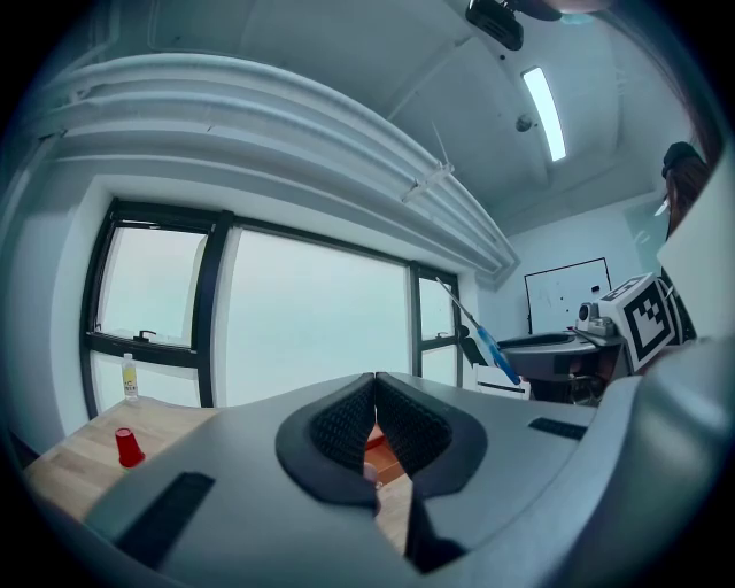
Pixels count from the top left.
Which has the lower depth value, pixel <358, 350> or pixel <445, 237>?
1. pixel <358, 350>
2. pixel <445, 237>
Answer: 1. pixel <358, 350>
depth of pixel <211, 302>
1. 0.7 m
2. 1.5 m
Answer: 1. 0.7 m
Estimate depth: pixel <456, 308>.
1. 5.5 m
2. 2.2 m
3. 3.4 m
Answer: 2. 2.2 m
